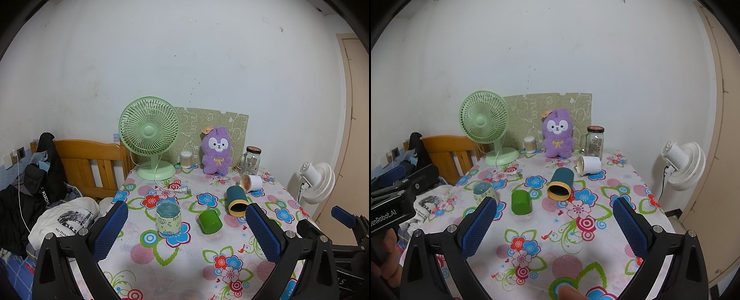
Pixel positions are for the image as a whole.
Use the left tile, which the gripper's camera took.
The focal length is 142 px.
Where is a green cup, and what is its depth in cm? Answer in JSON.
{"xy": [209, 221], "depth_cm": 32.1}
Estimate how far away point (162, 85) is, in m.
0.586
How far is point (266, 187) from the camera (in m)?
0.549
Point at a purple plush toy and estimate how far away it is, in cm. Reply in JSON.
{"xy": [217, 151], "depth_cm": 61.5}
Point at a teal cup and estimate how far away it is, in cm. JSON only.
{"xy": [236, 201], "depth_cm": 38.0}
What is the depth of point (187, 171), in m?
0.671
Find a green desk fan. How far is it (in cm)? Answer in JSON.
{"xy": [150, 138], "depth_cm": 46.3}
